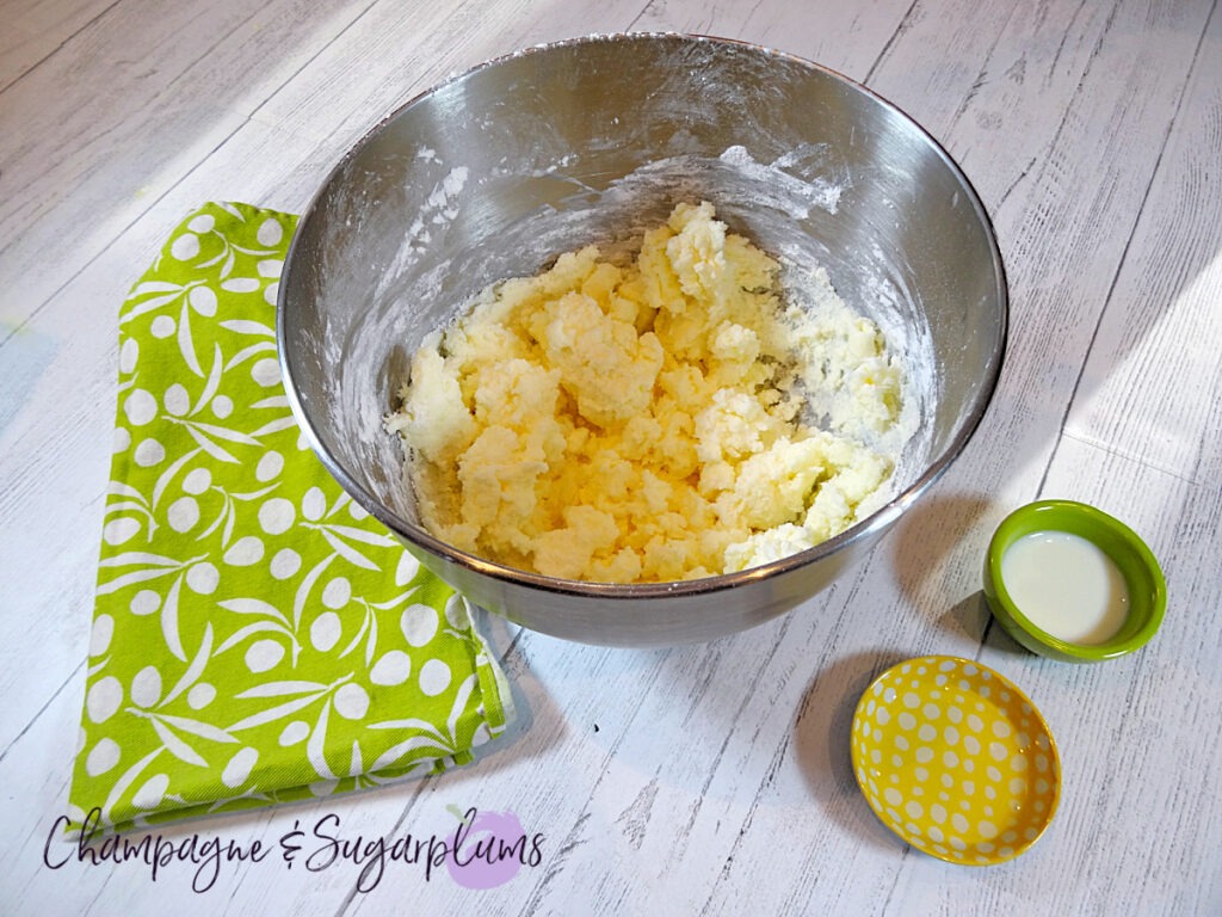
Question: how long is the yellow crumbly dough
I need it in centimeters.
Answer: about 17.1 centimetres

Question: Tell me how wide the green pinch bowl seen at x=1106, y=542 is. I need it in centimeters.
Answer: about 6.1 centimetres

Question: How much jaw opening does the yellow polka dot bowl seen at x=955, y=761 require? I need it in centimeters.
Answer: about 7.0 centimetres

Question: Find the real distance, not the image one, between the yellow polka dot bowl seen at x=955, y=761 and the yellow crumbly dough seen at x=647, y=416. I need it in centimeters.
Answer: about 14.7 centimetres

